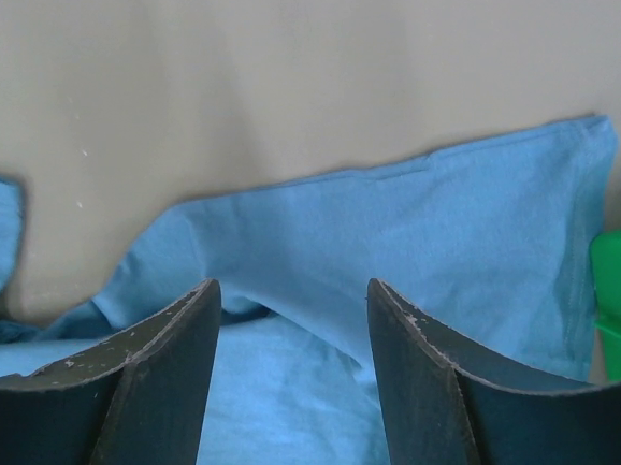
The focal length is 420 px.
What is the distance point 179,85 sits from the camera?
8.47 inches

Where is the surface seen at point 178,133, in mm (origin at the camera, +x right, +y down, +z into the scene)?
(-69, -52, 219)

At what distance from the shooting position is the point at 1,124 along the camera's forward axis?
0.685 feet

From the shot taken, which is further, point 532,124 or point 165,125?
point 532,124

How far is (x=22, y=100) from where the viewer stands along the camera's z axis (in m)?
0.208

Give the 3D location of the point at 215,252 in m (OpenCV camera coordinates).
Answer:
(-0.052, 0.011, 0.231)

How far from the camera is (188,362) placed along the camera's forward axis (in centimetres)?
10.4

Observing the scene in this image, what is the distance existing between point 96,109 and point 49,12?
50mm

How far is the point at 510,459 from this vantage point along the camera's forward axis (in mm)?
57

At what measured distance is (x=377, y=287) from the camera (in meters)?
0.137

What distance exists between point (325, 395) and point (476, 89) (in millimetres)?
196

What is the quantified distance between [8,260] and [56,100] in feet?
0.289

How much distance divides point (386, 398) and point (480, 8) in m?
0.210

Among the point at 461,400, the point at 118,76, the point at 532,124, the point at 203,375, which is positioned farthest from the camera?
the point at 532,124

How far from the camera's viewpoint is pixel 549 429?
0.048 m

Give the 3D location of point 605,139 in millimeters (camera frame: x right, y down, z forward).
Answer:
(171, -54, 243)

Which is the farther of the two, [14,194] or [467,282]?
[467,282]

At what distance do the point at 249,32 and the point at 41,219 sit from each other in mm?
147

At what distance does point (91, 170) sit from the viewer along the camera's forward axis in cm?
21.7

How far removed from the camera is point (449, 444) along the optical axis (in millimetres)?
71

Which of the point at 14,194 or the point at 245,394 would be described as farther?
the point at 245,394

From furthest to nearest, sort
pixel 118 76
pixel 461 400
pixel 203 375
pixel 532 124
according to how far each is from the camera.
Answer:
pixel 532 124 > pixel 118 76 > pixel 203 375 > pixel 461 400

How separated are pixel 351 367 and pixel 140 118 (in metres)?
0.182
